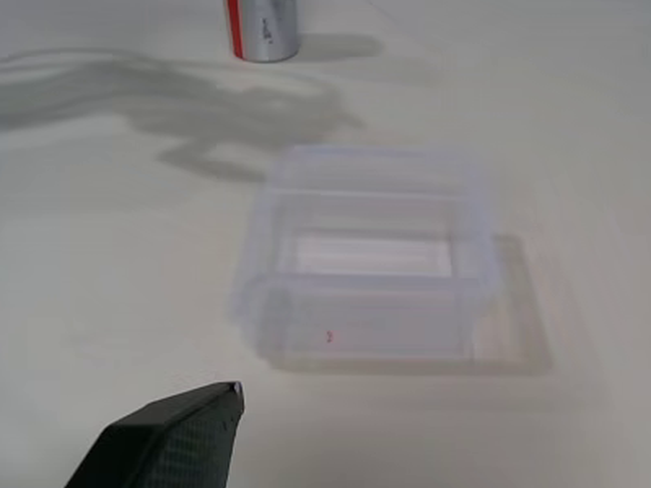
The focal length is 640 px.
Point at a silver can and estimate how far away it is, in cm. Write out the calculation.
Position in the image: (259, 0)
Edges: (225, 8), (295, 4)
Size in the image = sqrt((295 - 225)^2 + (8 - 4)^2) = 70 px
Actual size ≈ 5.0 cm
Depth = focal length * actual size / size in the image = 640 * 5.0 / 70 = 45.7 cm
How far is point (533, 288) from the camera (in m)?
0.304
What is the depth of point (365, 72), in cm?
47.5
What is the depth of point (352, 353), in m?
0.265
